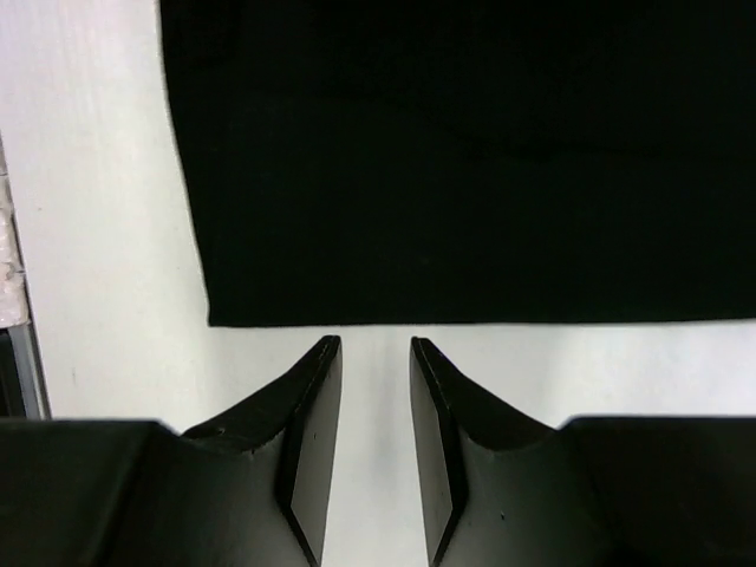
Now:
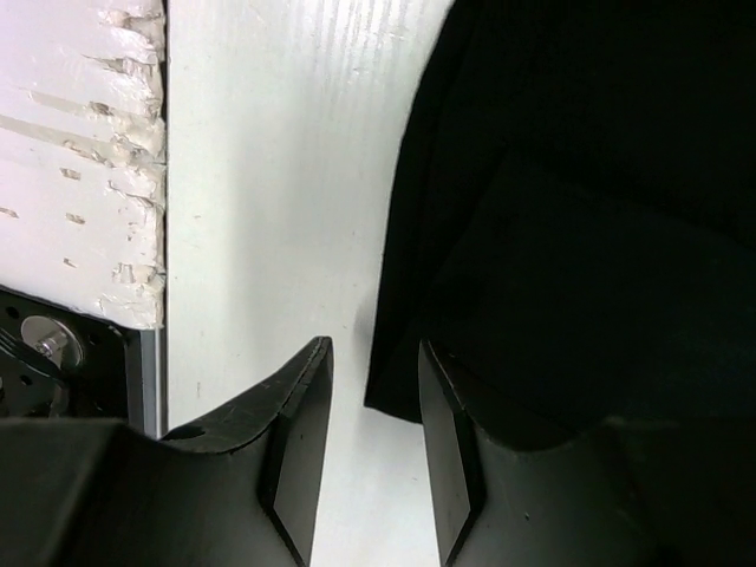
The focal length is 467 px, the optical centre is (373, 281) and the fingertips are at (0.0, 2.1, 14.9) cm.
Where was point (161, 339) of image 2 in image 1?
[30, 334]
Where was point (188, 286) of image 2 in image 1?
[44, 275]
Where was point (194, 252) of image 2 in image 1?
[43, 242]
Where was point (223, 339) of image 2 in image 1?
[84, 318]
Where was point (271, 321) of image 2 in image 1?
[119, 285]
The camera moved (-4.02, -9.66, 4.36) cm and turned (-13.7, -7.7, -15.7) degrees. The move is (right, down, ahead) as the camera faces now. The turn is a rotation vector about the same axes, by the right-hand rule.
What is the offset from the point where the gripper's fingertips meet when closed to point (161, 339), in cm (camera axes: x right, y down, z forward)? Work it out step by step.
In image 1: (30, 334)
Lens distortion: small
Without the rotation = (30, 334) rotated by (13.7, 7.7, 15.7) degrees = (125, 142)
Disparity in y = 142 - 339 = -197 px
Pixels from centre = 142 - 281 = -139 px
Depth = (focal length × move down - pixels from centre × move ahead) / disparity = (467 × (-9.66) - (-139) × 4.36) / (-197) = (-4511.22 - (-606.04)) / (-197) = -3905.18 / (-197) = 19.8 cm
Right of the camera = (x - centre x) × depth / focal length = (161 - 373) × 19.8 / 467 = -9.0 cm
Down from the camera = (y - centre y) × depth / focal length = (339 - 281) × 19.8 / 467 = 2.5 cm
Offset = (right, down, depth) - fingertips = (-9.0, 2.5, 19.8) - (0.0, 2.1, 14.9) = (-9.0, 0.4, 4.9) cm
Between the fingers? no
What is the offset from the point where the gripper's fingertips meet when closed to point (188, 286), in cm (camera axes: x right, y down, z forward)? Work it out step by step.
In image 1: (44, 275)
Lens distortion: small
Without the rotation = (44, 275) rotated by (13.7, 7.7, 15.7) degrees = (144, 88)
Disparity in y = 88 - 286 = -198 px
Pixels from centre = 88 - 281 = -193 px
Depth = (focal length × move down - pixels from centre × move ahead) / disparity = (467 × (-9.66) - (-193) × 4.36) / (-198) = (-4511.22 - (-841.48)) / (-198) = -3669.74 / (-198) = 18.5 cm
Right of the camera = (x - centre x) × depth / focal length = (188 - 373) × 18.5 / 467 = -7.3 cm
Down from the camera = (y - centre y) × depth / focal length = (286 - 281) × 18.5 / 467 = 0.2 cm
Offset = (right, down, depth) - fingertips = (-7.3, 0.2, 18.5) - (0.0, 2.1, 14.9) = (-7.3, -1.9, 3.6) cm
Between the fingers? no
